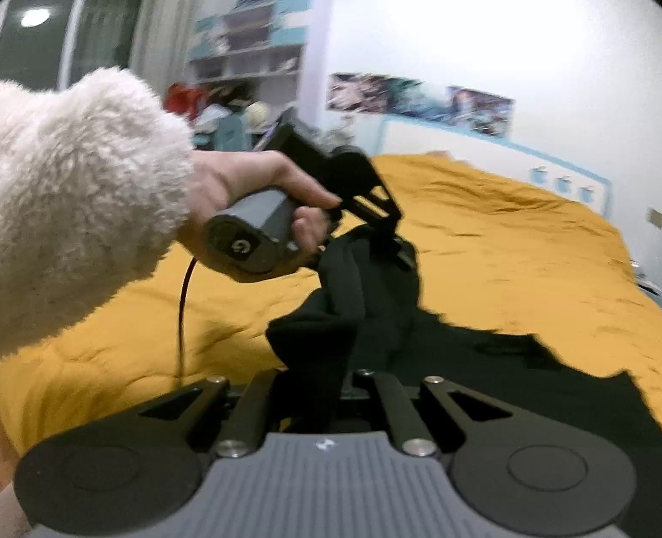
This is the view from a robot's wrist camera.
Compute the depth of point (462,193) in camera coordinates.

about 1.433 metres

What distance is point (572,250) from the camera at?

about 1.078 metres

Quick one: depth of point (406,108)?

about 1.854 metres

